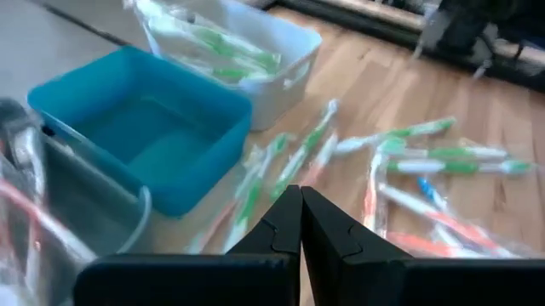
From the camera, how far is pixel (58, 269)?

Looks like 0.195 m.

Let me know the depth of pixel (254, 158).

Roughly 0.301 m from the viewpoint.

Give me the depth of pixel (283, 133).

Somewhere near 0.324 m.

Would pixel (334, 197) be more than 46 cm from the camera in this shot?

no

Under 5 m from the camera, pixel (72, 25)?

yes

